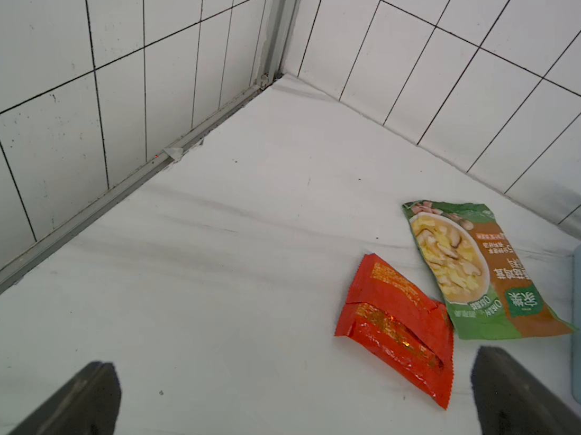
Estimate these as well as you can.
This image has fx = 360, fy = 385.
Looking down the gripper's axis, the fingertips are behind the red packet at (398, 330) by 0.13 meters.
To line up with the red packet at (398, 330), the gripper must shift right.
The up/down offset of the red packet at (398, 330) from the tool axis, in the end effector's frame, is 0.14 meters down.
